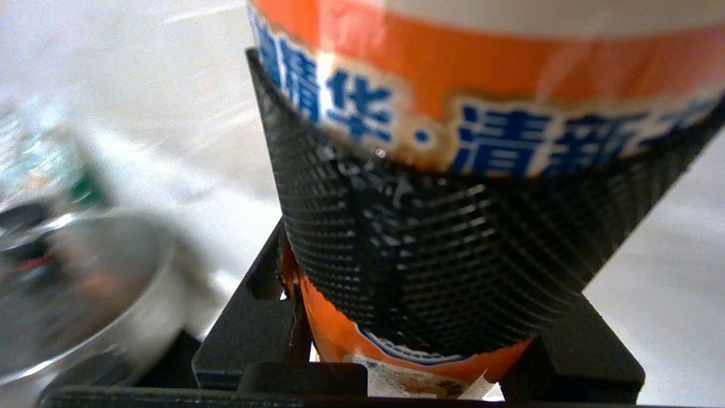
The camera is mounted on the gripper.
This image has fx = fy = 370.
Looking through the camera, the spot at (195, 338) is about 0.489 metres away.
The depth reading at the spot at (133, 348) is 0.410 metres.
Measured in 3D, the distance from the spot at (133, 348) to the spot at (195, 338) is 0.088 metres.
